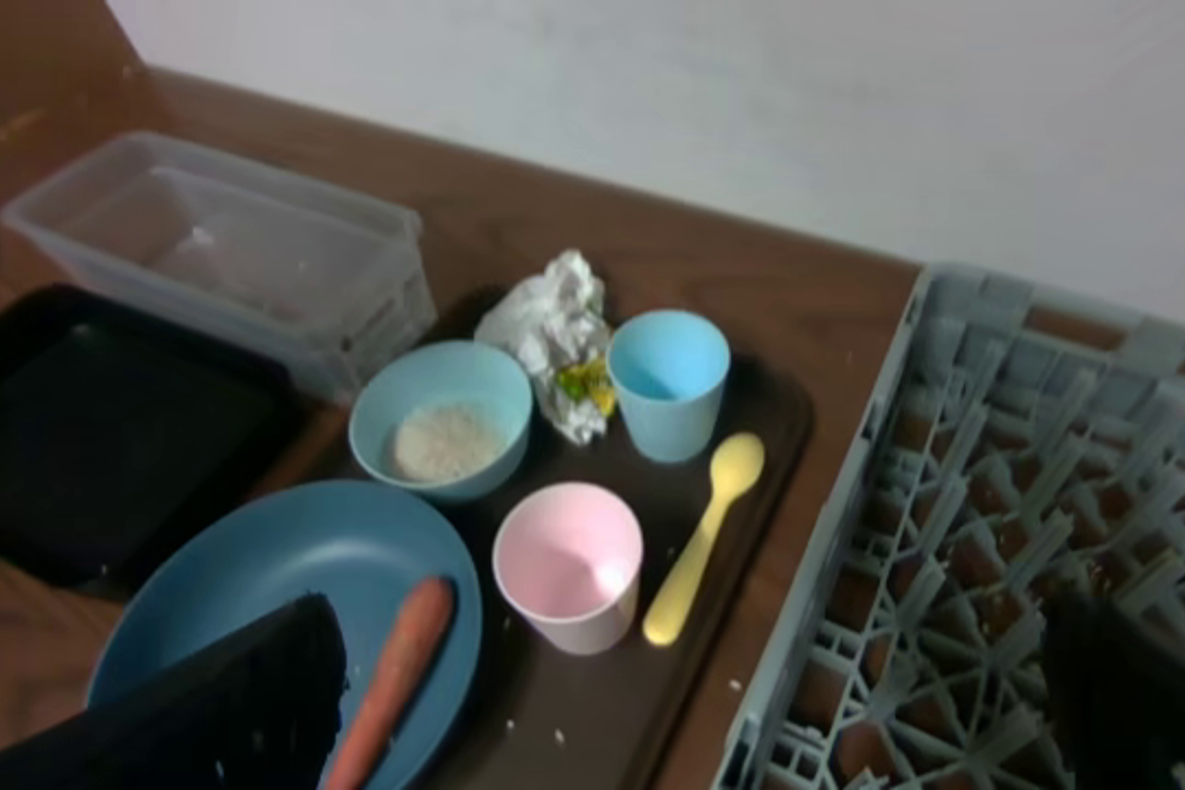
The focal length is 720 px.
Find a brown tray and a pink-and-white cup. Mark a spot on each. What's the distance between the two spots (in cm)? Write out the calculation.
Brown tray: pixel (604, 698), depth ≈ 39.7 cm
Pink-and-white cup: pixel (565, 560), depth ≈ 42.4 cm
Offset in the image plane ≈ 7.6 cm
Depth offset = 42.4 − 39.7 = 2.7 cm
Distance = √(offset in the image plane² + depth offset²) = √(7.6² + 2.7²) = 8.1 cm
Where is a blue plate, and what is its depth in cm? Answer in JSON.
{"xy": [341, 538], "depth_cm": 44.8}
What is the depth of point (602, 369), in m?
0.490
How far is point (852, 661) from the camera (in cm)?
39.5
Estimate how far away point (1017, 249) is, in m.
0.569
